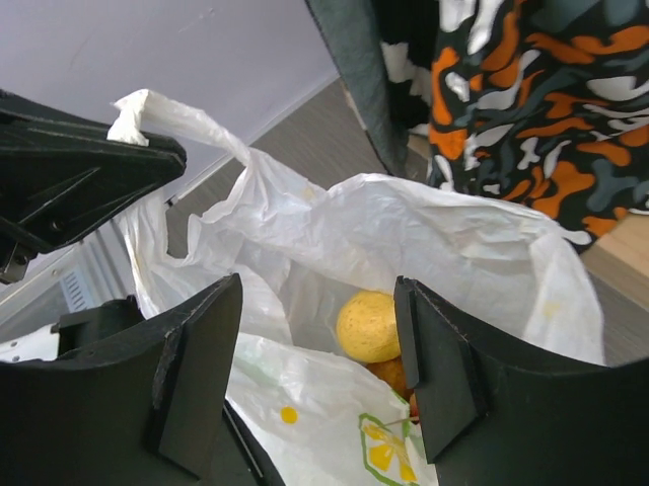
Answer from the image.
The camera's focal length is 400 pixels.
The spot at pixel (64, 434) appears at a camera distance of 56 mm.
The depth of the spot at pixel (312, 124) minus the depth of the spot at pixel (50, 37) comes out to 163 mm.
Along the camera's viewing axis, the spot at pixel (47, 46) is 469 mm out.
Of the two, the spot at pixel (130, 305) and the spot at pixel (144, 395), the farther is the spot at pixel (130, 305).
